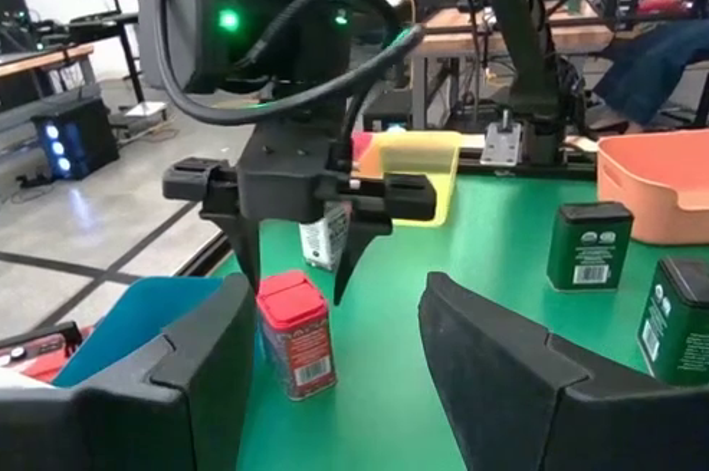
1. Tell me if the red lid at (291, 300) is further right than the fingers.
no
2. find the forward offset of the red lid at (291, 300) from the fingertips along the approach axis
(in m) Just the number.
0.222
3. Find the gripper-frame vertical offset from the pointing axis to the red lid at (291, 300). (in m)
0.129 down
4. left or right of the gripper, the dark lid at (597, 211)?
right
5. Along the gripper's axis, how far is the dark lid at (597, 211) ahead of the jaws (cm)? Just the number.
30.0
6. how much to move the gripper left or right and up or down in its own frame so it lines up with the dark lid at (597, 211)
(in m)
0.265 to the right and 0.083 down
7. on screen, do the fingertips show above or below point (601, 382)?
above
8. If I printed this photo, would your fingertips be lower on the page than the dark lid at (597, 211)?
yes
